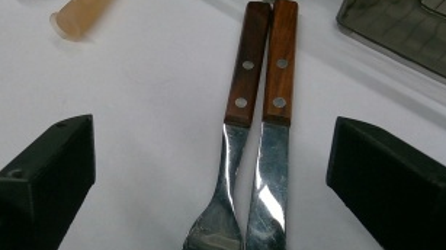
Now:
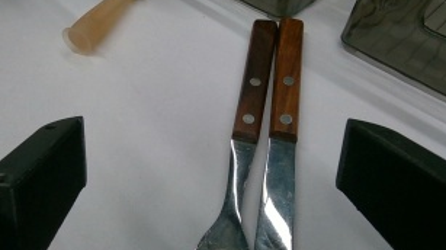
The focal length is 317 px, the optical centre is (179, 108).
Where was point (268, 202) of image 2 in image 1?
[262, 187]
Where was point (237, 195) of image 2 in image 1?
[229, 180]
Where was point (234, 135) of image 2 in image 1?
[226, 120]
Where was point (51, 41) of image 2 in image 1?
[39, 27]
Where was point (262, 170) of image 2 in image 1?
[255, 155]
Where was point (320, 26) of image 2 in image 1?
[315, 8]
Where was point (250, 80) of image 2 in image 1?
[243, 64]
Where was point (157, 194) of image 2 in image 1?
[148, 180]
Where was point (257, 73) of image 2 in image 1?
[250, 56]
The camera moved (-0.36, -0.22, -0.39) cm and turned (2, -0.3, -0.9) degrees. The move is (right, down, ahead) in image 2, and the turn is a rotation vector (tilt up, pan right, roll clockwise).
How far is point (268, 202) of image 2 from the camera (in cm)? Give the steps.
Same point in image 1: (262, 187)
Lens distortion: small
Corrected for the turn = (262, 187) rotated by (-2, 0.3, 0.9) degrees = (263, 200)
Shift in x = 263 - 268 = -5 px, too small to triangulate
Depth by eye ≈ 13.6 cm
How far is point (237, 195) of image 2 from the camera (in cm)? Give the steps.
Same point in image 1: (229, 180)
Lens distortion: small
Corrected for the turn = (229, 180) rotated by (-2, 0.3, 0.9) degrees = (230, 193)
Shift in x = 230 - 237 = -7 px, too small to triangulate
Depth by eye ≈ 13.9 cm
